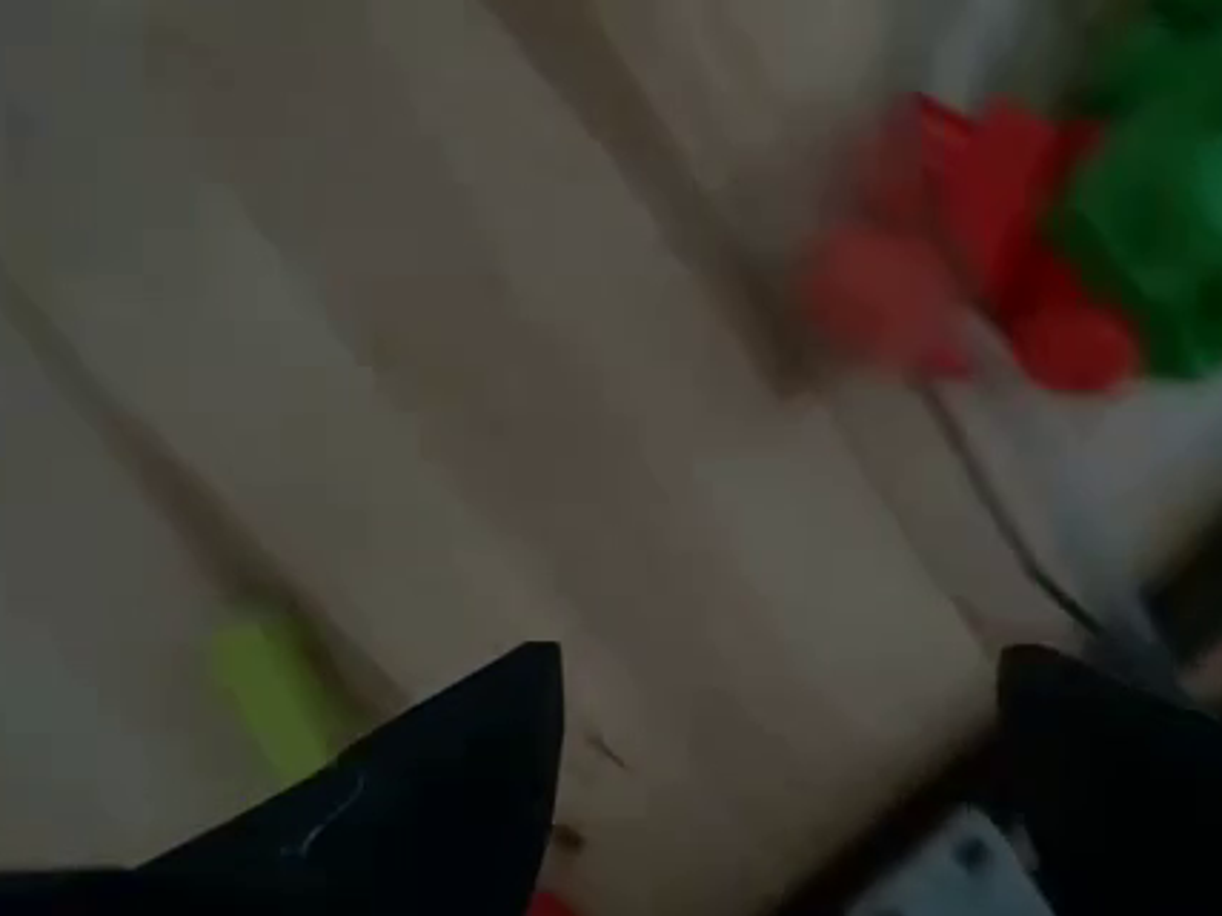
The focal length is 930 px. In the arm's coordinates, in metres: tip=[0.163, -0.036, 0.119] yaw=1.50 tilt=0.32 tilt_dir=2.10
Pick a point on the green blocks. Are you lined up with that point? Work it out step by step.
Green blocks: at (1209, 201)
Going straight down, the gripper lands at: (602, 501)
Offset right in the image ≈ 0.115 m
Offset up in the image ≈ 0.069 m
Image right, in the arm's axes = (cos(yaw), sin(yaw)) = (cos(1.50), sin(1.50)) = (0.071, 0.997)
Image up, in the arm's axes = (-sin(yaw), cos(yaw)) = (-0.997, 0.071)
Move = offset right × image right + offset up × image up = 0.115 × (0.071, 0.997) + 0.069 × (-0.997, 0.071) = (-0.061, 0.120) m
New position = tip + move = (0.163, -0.036) + (-0.061, 0.120) = (0.102, 0.084) m
Length of the move = √((-0.061)² + 0.120²) = 0.135 m
Lined up (within 0.02 m)? 0.135 ≥ 0.02, so no
